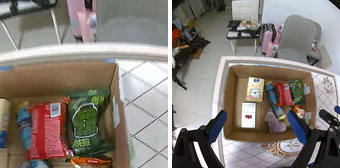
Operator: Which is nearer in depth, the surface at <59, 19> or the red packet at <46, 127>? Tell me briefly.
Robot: The nearer one is the red packet at <46, 127>.
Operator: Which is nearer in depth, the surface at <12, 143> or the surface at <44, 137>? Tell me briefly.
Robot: The nearer one is the surface at <44, 137>.
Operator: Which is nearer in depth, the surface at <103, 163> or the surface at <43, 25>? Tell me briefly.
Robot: The nearer one is the surface at <103, 163>.
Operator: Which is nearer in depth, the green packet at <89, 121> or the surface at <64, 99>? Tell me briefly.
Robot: The nearer one is the green packet at <89, 121>.
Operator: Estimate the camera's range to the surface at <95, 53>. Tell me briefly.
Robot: Depth: 15.6 inches.
